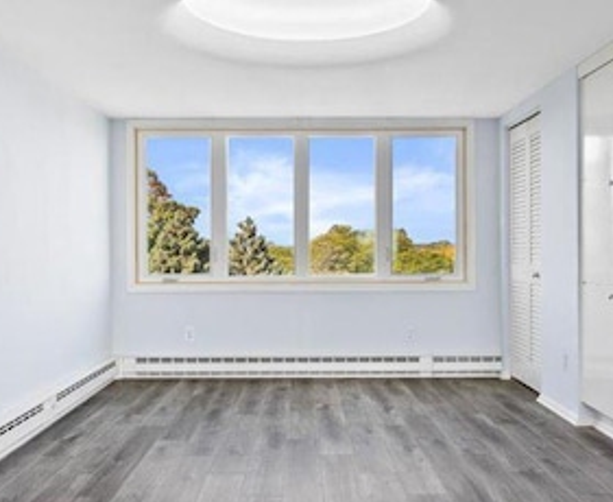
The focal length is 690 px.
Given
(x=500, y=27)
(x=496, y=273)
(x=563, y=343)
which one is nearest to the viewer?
(x=500, y=27)

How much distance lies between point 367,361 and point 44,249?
2957mm

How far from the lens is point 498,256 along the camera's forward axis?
628cm

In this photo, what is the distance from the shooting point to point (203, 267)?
6.42 m

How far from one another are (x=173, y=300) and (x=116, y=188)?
3.76 ft

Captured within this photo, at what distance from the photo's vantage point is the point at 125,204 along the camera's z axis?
6350mm

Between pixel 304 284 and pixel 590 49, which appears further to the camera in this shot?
pixel 304 284

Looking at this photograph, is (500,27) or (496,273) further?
(496,273)

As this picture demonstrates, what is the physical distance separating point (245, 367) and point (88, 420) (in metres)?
1.76

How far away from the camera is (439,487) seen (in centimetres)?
336

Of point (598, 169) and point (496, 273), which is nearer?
point (598, 169)

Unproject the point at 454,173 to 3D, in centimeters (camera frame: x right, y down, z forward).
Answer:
(139, -72, 641)

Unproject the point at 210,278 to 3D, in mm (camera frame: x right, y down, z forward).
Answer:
(-886, 254, 6386)

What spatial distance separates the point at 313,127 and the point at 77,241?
231cm

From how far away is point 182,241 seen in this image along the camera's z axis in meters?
6.44

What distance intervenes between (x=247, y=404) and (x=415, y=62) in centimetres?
274

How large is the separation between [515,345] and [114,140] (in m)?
4.06

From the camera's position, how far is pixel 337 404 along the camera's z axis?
5150mm

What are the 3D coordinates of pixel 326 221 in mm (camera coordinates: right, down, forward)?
(185, -272, 6407)

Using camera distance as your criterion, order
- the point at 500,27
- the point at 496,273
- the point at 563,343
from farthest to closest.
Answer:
the point at 496,273
the point at 563,343
the point at 500,27

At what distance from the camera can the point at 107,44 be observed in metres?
4.07

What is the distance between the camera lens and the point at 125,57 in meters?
4.35

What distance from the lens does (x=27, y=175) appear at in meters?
4.50
